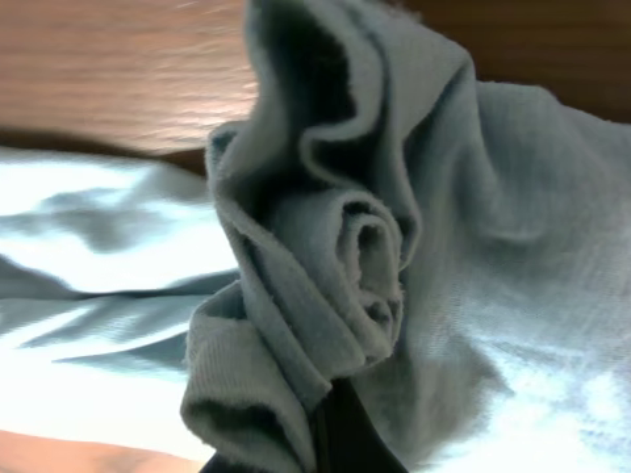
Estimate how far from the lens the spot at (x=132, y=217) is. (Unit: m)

about 0.128 m

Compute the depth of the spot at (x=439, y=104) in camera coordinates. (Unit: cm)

about 9.9 cm

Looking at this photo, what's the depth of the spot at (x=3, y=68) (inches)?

about 4.4 in

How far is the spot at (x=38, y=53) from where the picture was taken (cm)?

about 10.9 cm

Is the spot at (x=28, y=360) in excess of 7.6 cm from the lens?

yep

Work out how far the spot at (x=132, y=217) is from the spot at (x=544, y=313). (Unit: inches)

about 4.9 in

